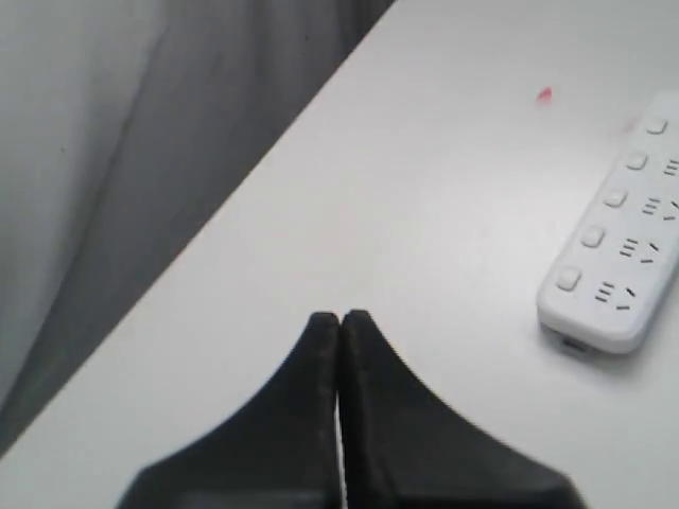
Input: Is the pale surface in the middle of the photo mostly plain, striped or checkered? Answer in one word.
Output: Plain
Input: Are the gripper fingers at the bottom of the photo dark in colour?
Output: Yes, they are dark.
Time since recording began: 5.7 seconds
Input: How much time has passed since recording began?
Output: 5.7 seconds have passed since recording began.
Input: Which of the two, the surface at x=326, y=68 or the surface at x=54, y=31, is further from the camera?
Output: The surface at x=326, y=68.
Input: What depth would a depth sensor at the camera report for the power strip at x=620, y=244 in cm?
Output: 39.8 centimetres.
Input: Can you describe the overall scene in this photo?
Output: A white power strip lies near the right side of a plain, pale surface that has a small reddish mark on it. Dark gripper fingers point in from the bottom of the frame, and a grey, draped-looking area fills the upper left.
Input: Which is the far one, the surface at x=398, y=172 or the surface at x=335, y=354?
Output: The surface at x=398, y=172.
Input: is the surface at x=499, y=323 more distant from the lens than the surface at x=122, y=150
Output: Nope.
